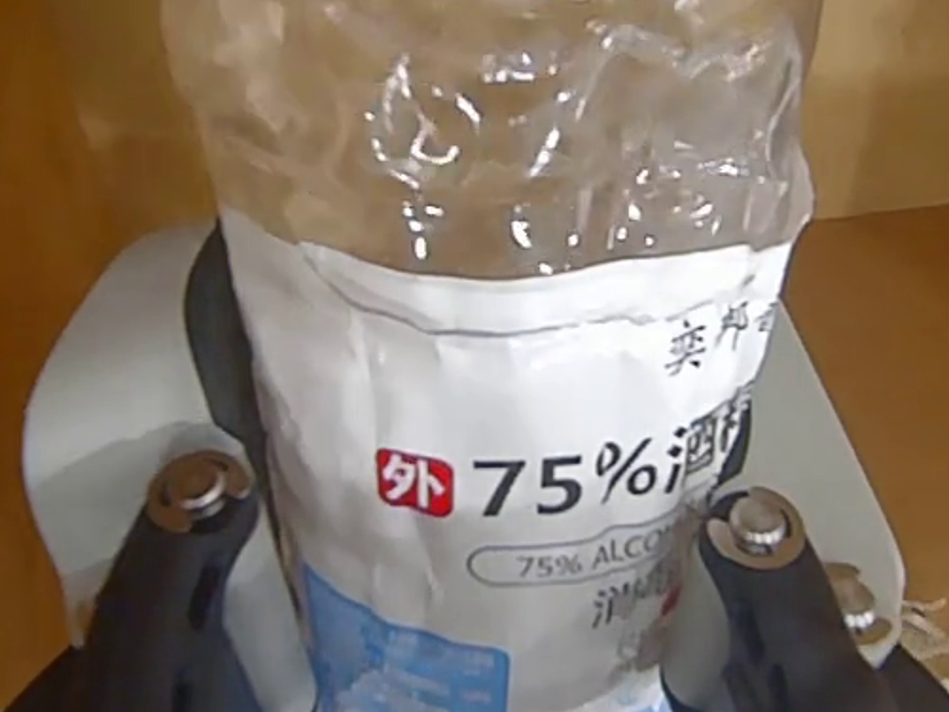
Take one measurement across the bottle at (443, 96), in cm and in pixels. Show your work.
Real size ~ 5.8 cm
Opposite edges: (182, 96), (802, 96)
Size in pixels = 802 - 182 = 620 px
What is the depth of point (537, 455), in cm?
8.7
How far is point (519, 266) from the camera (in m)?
0.077
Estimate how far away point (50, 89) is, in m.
0.210
